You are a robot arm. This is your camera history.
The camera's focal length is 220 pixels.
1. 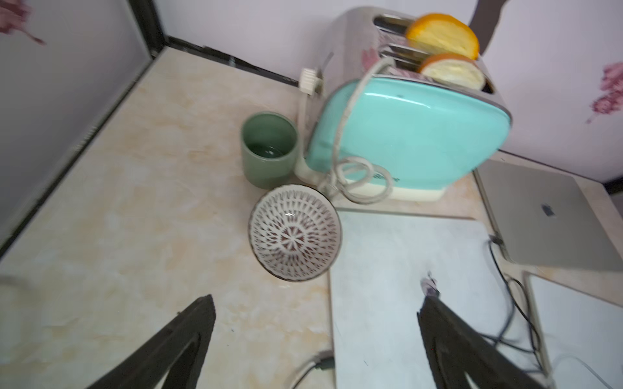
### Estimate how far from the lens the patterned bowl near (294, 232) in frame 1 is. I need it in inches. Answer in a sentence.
Along the camera's viewing axis, the patterned bowl near (294, 232) in frame 1 is 11.8 in out.

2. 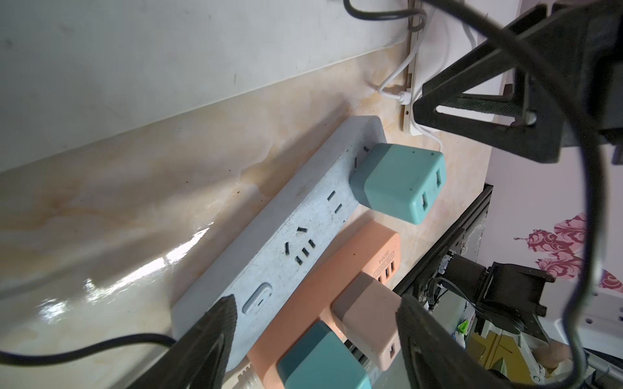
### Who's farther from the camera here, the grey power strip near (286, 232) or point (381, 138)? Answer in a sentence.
Of the grey power strip near (286, 232) and point (381, 138), the camera is farther from point (381, 138).

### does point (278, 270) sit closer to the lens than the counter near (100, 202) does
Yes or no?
No.

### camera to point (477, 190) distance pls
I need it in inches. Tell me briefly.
The range from the camera to point (477, 190) is 19.6 in.

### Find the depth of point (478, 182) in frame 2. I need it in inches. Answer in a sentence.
Relative to the camera, point (478, 182) in frame 2 sits at a depth of 19.3 in.

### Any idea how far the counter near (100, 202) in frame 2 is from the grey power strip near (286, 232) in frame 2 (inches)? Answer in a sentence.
The straight-line distance between the counter near (100, 202) in frame 2 and the grey power strip near (286, 232) in frame 2 is 3.3 in.

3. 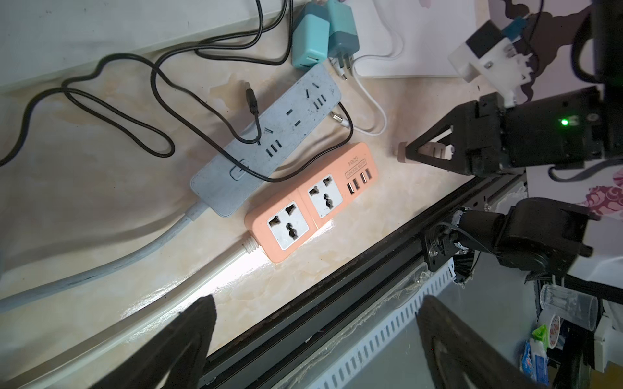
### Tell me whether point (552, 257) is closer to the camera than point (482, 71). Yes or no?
No.

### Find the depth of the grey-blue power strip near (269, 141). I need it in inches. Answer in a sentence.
The grey-blue power strip near (269, 141) lies at roughly 8.0 in from the camera.

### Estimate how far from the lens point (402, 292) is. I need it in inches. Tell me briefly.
Along the camera's viewing axis, point (402, 292) is 13.0 in out.

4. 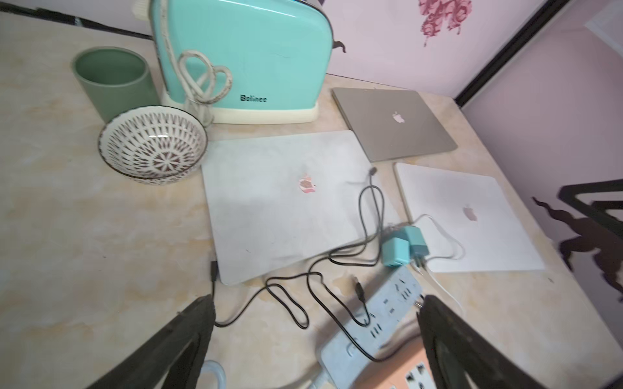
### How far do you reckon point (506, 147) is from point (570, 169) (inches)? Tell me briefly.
The Euclidean distance from point (506, 147) to point (570, 169) measures 6.0 in.

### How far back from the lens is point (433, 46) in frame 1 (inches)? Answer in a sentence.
The image puts point (433, 46) in frame 1 at a depth of 10.5 in.

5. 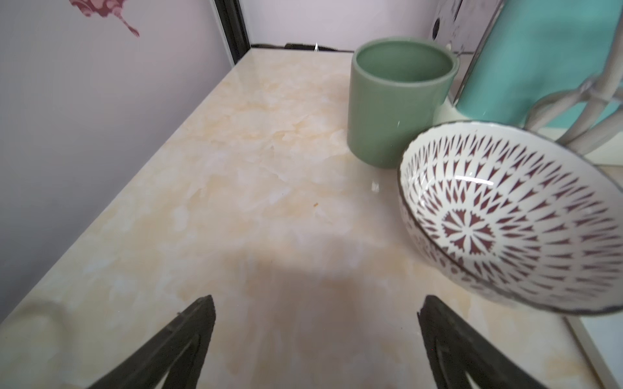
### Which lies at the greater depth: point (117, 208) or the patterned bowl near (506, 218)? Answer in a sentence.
For point (117, 208) versus the patterned bowl near (506, 218), the deeper object is point (117, 208).

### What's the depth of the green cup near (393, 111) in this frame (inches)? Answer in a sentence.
From the viewpoint of this photo, the green cup near (393, 111) is 6.4 in away.

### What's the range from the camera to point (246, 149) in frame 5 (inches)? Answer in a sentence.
Point (246, 149) in frame 5 appears at a camera distance of 9.3 in.

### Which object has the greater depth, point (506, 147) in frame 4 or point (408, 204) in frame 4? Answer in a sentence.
Of the two, point (506, 147) in frame 4 and point (408, 204) in frame 4, the farther is point (506, 147) in frame 4.

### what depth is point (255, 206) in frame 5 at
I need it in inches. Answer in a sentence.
Point (255, 206) in frame 5 appears at a camera distance of 7.5 in.

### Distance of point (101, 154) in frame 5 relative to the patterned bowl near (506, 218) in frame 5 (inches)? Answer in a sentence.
Measured in 3D, the distance from the patterned bowl near (506, 218) in frame 5 to point (101, 154) in frame 5 is 15.1 in.

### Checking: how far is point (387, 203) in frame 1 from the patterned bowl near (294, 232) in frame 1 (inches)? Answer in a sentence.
As the crow flies, point (387, 203) in frame 1 to the patterned bowl near (294, 232) in frame 1 is 6.8 in.

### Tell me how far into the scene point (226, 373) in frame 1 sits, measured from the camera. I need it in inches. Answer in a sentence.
Measured from the camera, point (226, 373) in frame 1 is 9.3 in away.

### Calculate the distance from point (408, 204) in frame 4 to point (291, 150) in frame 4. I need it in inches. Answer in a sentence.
Going straight from point (408, 204) in frame 4 to point (291, 150) in frame 4 covers 9.6 in.

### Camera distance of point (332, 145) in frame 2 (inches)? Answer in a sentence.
Along the camera's viewing axis, point (332, 145) in frame 2 is 6.0 in out.

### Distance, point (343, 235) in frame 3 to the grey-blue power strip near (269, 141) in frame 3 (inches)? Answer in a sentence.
The direct distance between point (343, 235) in frame 3 and the grey-blue power strip near (269, 141) in frame 3 works out to 5.8 in.

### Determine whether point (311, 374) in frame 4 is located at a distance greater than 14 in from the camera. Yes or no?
No.

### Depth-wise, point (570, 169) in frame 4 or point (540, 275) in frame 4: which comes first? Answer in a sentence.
Looking at point (570, 169) in frame 4 and point (540, 275) in frame 4, what sits nearer the lens is point (540, 275) in frame 4.

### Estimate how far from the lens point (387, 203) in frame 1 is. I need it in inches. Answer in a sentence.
The z-distance from the camera to point (387, 203) in frame 1 is 14.8 in.

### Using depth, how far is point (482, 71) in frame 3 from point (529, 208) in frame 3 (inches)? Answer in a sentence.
As the crow flies, point (482, 71) in frame 3 to point (529, 208) in frame 3 is 8.0 in.

